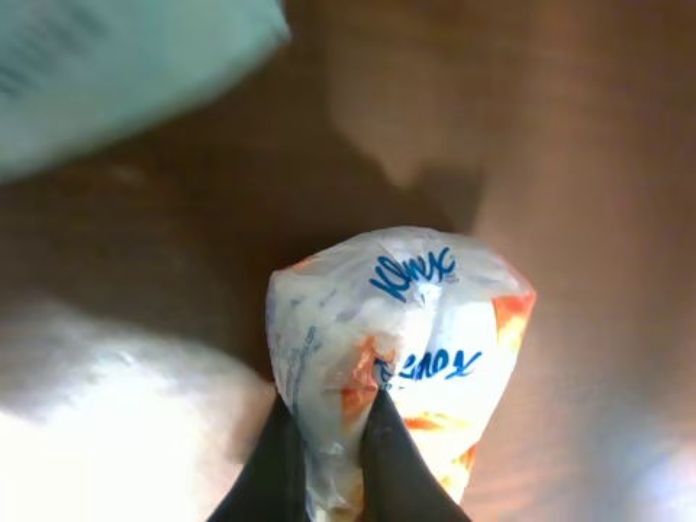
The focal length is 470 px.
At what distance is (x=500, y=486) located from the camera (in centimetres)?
18.0

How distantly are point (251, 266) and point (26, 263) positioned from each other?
0.121ft

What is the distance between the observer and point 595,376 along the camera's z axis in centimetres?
17.2

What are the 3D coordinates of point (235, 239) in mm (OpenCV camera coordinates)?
(-20, -4, 85)

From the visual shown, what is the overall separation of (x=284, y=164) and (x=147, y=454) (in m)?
0.068

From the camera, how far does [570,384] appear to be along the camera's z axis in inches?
6.58

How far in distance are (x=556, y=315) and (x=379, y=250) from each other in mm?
80

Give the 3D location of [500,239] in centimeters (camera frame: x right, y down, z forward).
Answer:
(3.7, -0.5, 11.7)

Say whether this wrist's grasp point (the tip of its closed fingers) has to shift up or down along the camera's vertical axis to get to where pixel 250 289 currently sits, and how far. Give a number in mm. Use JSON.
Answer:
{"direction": "up", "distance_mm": 29}

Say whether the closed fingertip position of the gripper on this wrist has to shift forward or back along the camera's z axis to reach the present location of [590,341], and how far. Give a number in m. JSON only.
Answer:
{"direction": "forward", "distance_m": 0.065}

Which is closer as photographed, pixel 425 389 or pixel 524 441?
pixel 425 389

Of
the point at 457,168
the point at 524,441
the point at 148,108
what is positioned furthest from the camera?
the point at 524,441

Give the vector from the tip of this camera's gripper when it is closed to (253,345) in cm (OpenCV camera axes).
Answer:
(-1.4, -1.7, 0.3)

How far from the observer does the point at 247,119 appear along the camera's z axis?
0.076m

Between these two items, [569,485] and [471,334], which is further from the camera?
[569,485]

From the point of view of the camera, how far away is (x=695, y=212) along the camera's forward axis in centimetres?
15.1

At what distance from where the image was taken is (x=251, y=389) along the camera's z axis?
4.04 inches

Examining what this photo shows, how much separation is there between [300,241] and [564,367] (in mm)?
113

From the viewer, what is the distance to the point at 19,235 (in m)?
0.068

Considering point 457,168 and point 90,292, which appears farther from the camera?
point 457,168

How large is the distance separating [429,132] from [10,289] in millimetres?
78

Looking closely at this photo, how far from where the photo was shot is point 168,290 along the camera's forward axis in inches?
3.27

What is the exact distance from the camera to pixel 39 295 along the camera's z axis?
7.3cm

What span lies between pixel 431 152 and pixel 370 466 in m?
0.059

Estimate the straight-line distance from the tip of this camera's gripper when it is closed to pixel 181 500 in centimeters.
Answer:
4.3

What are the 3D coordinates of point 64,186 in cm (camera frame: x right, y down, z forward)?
(-4.2, -1.1, 6.8)

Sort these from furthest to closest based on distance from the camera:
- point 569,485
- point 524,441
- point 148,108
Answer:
1. point 569,485
2. point 524,441
3. point 148,108
